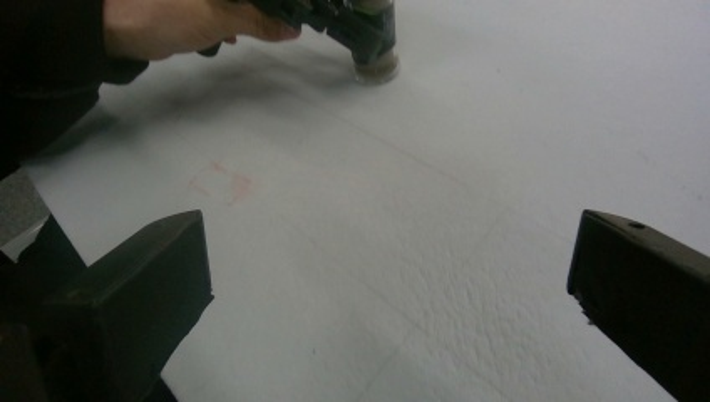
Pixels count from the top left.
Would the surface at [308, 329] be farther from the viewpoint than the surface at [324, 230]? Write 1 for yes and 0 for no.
0

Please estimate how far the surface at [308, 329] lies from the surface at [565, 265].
145 millimeters

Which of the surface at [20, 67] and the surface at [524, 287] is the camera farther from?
The surface at [20, 67]

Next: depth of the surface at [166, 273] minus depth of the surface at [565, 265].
-129 millimeters

